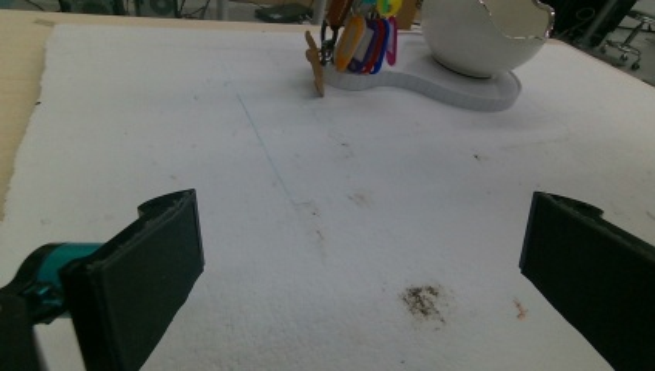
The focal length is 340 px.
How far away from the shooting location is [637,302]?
61mm

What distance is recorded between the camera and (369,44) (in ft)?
0.97

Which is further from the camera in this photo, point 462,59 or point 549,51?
point 549,51

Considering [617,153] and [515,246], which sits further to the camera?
[617,153]

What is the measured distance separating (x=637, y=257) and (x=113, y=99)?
284 mm

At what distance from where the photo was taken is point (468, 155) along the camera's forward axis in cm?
28.1

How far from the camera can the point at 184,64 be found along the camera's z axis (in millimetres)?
293

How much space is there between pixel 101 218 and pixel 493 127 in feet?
1.07

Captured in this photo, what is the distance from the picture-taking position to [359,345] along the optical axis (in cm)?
14.9

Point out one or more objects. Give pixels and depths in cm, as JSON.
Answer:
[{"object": "small dark stain", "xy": [422, 300], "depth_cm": 17.2}, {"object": "tags", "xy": [366, 42], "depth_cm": 29.5}]

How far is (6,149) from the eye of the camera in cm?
21.0

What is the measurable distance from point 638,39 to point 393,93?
409.0 cm

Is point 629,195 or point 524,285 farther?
point 629,195

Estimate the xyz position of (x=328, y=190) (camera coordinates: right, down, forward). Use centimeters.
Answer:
(0.0, 0.3, 21.6)

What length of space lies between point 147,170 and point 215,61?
155 mm

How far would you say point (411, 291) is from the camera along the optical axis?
0.17m

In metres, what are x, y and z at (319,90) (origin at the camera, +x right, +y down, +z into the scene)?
(-0.008, -0.083, 0.293)

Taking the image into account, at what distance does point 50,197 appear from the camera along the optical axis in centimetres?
17.1
